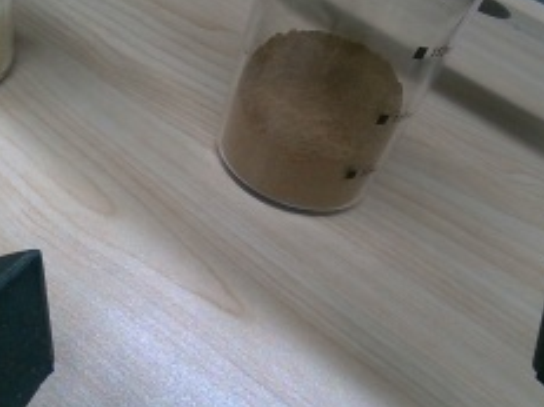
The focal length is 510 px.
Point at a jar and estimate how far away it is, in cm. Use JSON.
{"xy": [359, 12], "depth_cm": 12.6}
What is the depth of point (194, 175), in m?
0.17
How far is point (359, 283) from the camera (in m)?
0.16
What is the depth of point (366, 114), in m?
0.14
